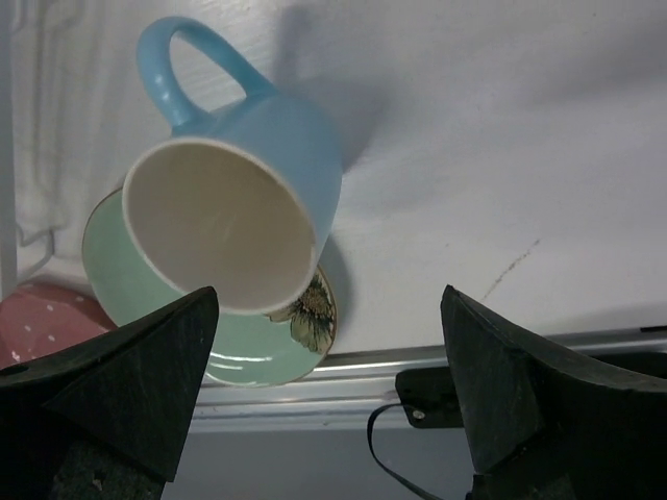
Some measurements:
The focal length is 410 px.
What direction, left or right, puts the gripper in line with the light-blue cup? Return JSON.

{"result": "left"}

How far does the camera sit from the light-blue cup in centimetres? Return JSON.

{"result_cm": 22.2}

